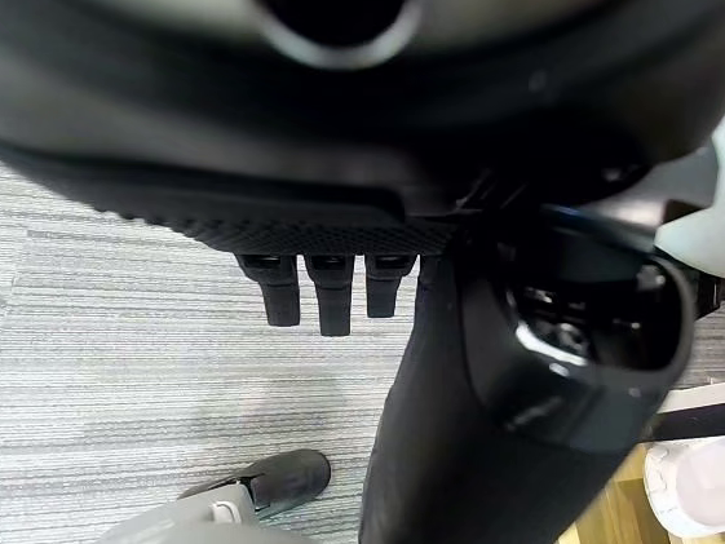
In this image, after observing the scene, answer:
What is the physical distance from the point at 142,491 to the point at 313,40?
0.622 metres

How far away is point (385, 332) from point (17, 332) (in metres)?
0.496

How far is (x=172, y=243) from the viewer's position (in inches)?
23.73

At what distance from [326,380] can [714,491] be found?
0.449m

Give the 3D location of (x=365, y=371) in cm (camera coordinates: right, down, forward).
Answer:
(0.4, 15.2, 59.1)

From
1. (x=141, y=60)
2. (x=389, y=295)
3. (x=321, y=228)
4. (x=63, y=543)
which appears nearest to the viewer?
(x=141, y=60)

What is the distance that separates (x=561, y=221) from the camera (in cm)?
6.0

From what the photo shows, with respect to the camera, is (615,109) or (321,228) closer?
(615,109)

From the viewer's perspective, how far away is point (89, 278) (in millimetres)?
572

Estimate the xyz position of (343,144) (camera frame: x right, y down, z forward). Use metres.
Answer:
(-0.003, -0.017, 0.054)

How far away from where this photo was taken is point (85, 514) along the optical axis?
49.3 cm

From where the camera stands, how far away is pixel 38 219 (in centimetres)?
58.4

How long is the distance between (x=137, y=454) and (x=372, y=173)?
60.4 cm

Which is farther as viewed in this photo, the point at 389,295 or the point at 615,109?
the point at 389,295

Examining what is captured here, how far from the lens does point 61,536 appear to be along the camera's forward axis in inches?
19.02

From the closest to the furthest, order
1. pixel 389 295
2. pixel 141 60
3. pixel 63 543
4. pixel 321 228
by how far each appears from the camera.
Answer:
pixel 141 60 → pixel 321 228 → pixel 389 295 → pixel 63 543

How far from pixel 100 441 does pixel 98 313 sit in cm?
16.9

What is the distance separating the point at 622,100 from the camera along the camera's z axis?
50 millimetres

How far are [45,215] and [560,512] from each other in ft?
2.370

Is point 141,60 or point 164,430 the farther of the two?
point 164,430

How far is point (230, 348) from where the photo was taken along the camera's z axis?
0.572m

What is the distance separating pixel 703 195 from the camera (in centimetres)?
6.0

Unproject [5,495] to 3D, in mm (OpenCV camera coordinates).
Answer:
(-438, 275, 485)
